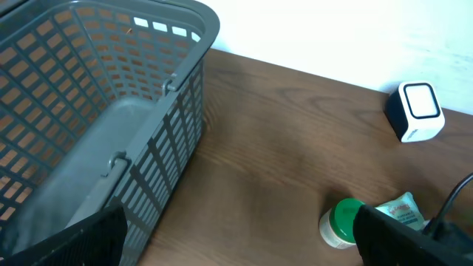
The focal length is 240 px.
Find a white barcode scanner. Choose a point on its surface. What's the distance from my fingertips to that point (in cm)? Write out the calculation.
Where the fingertips would meet: pixel (236, 218), depth ≈ 9.5 cm
White barcode scanner: pixel (412, 109), depth ≈ 52.2 cm
Ahead = object depth − fingertip depth = 52.2 − 9.5 = 42.7 cm
Right of the fingertips ≈ 38.3 cm
Down from the fingertips ≈ -8.5 cm
Total distance = √(ahead² + right² + down²) = √(42.7² + 38.3² + (-8.5)²) = 58.0 cm
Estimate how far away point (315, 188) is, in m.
0.490
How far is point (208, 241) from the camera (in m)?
0.429
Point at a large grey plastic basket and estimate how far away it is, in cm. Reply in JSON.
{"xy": [102, 69], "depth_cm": 47.5}
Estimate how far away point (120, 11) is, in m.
0.380
